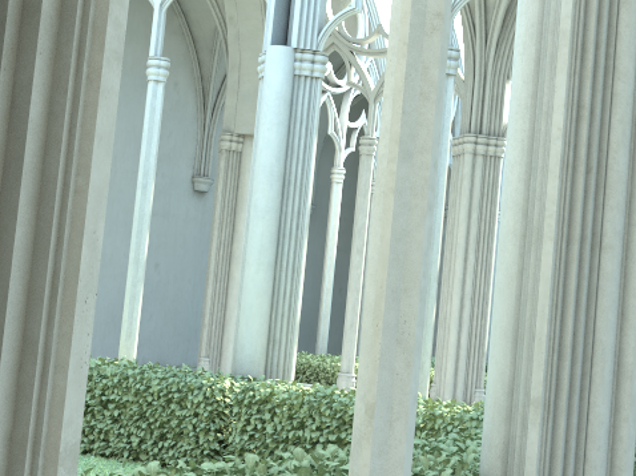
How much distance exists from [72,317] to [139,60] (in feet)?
66.9

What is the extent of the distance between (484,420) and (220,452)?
217 inches

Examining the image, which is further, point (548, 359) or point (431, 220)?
point (548, 359)

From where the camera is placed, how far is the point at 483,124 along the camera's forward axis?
15.3 m

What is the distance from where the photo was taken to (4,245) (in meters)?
1.93

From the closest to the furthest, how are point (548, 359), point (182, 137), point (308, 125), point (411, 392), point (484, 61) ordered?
point (411, 392) < point (548, 359) < point (308, 125) < point (484, 61) < point (182, 137)

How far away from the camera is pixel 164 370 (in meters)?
10.8

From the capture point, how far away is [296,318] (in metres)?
11.2

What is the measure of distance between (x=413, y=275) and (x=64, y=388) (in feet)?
5.95

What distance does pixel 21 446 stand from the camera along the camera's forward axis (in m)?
1.93

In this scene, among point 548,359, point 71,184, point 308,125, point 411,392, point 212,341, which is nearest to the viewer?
point 71,184

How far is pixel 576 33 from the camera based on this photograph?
16.0 feet

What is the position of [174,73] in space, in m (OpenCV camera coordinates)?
(-2.73, -3.15, 22.73)

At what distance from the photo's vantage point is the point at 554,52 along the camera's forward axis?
16.1 feet

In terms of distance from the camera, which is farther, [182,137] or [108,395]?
[182,137]

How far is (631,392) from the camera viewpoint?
4873 millimetres

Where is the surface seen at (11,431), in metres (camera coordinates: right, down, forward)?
(-0.50, 0.31, 1.94)

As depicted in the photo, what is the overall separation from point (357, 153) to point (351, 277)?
13.0 metres

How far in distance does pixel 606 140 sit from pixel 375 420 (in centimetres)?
195

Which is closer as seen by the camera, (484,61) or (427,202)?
(427,202)

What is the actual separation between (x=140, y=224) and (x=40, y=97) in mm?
10382

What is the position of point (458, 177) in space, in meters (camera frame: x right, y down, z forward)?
(1.84, -0.79, 15.42)

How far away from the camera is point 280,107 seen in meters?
11.2
